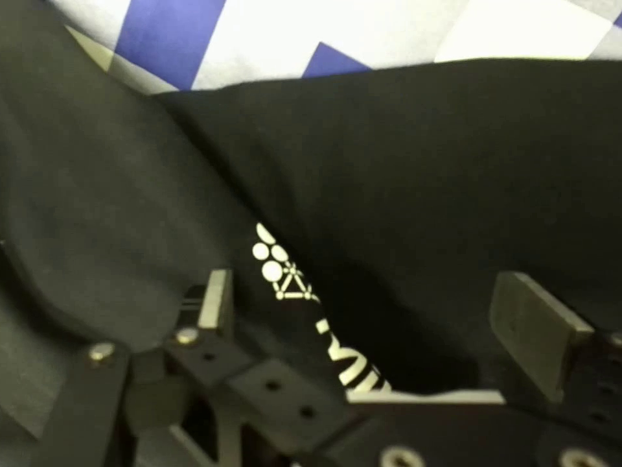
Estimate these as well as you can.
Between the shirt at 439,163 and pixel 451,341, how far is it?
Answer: The distance is about 0.065 m.
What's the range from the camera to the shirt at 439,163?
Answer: 0.168 m.
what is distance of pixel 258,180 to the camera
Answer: I'd estimate 0.185 m.
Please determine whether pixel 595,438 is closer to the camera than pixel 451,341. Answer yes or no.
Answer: yes
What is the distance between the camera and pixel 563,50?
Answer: I'd estimate 0.159 m.
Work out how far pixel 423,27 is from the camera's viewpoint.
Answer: Pixel 423,27 sits about 0.167 m away.
